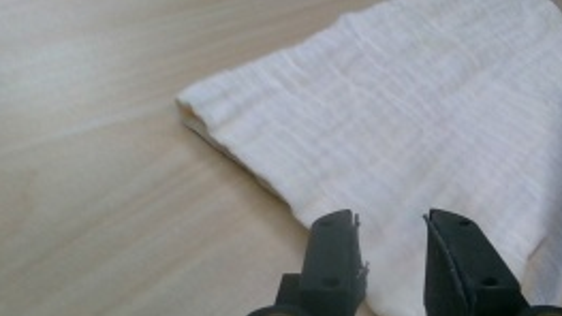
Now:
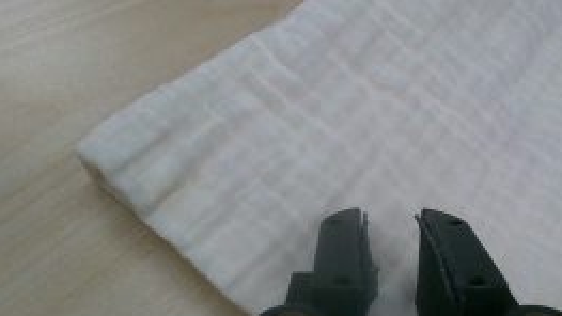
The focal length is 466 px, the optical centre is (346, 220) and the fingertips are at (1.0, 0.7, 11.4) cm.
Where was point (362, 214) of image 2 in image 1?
[353, 216]
